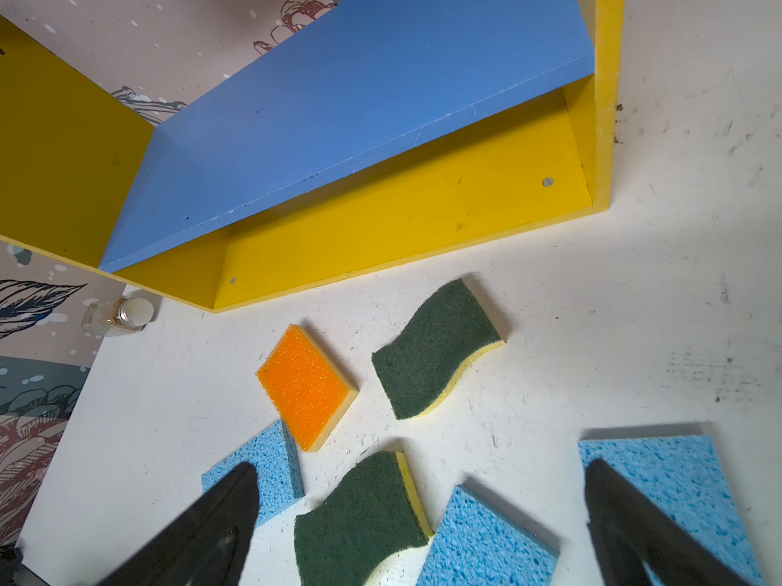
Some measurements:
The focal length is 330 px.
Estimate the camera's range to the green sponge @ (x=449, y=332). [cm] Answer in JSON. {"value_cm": 28.3}
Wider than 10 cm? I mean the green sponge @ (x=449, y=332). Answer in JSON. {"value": false}
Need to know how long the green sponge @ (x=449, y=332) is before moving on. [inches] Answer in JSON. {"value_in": 4.3}
